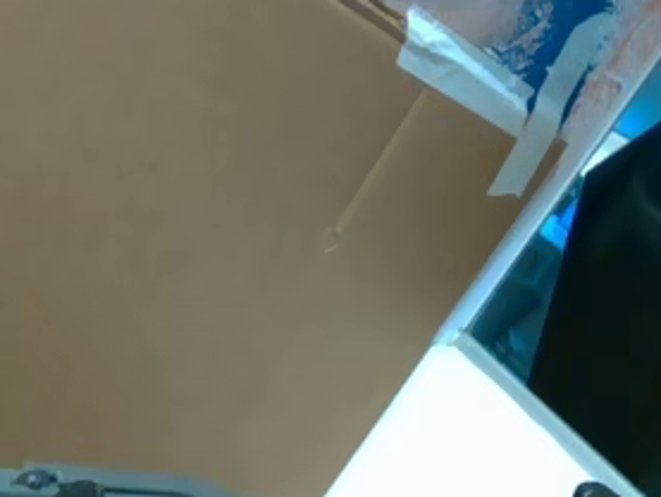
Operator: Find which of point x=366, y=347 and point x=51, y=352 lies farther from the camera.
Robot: When point x=366, y=347 and point x=51, y=352 are compared by camera distance, the farther is point x=366, y=347.
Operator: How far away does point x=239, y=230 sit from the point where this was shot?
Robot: The estimated depth of point x=239, y=230 from the camera is 61.1 cm.
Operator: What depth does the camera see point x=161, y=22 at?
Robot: The range from the camera to point x=161, y=22 is 48.9 cm.
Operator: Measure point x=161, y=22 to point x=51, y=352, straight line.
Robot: From point x=161, y=22 to point x=51, y=352 it is 25.5 cm.
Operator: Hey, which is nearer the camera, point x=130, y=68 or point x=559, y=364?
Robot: Of point x=130, y=68 and point x=559, y=364, the camera is closer to point x=130, y=68.
